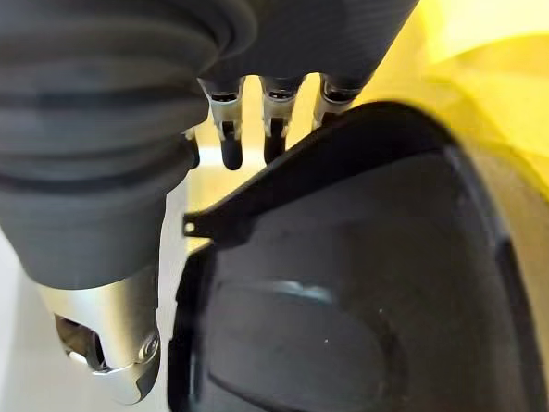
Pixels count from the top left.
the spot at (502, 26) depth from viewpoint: 6.8 in
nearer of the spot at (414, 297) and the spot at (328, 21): The spot at (328, 21)
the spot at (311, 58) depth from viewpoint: 3.4 in
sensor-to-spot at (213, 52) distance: 2.3 in
